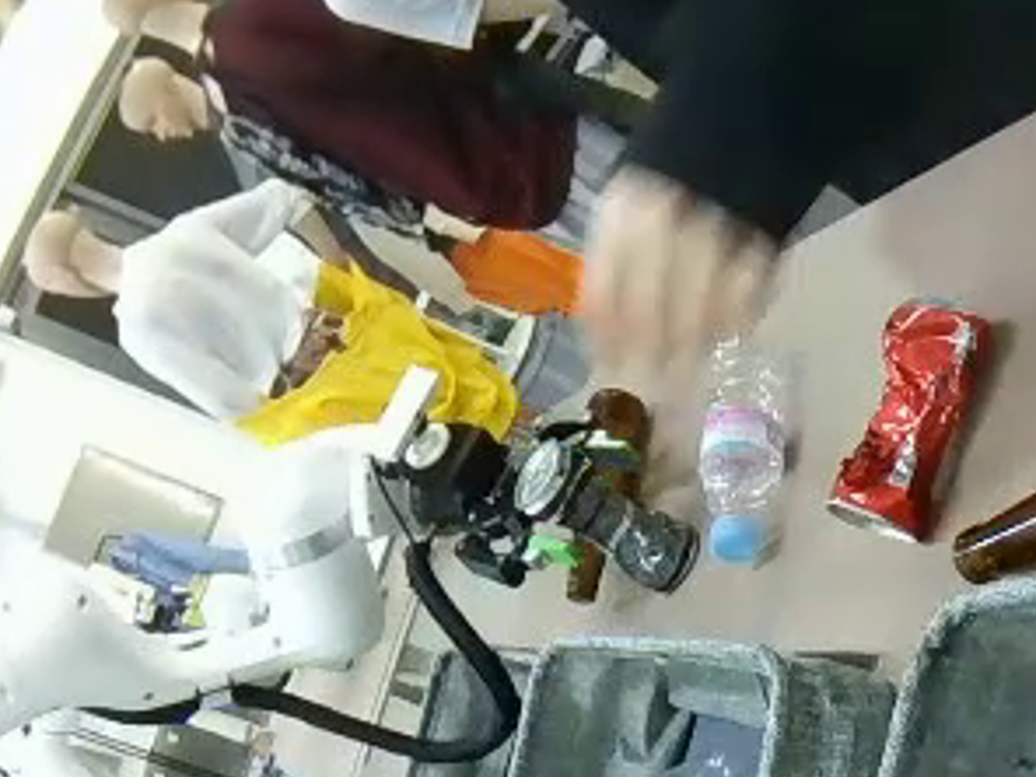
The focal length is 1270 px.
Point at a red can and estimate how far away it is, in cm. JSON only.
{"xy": [932, 341], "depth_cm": 64.2}
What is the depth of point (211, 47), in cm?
205.7
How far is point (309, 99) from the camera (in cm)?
210.0
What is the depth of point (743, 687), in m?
0.674
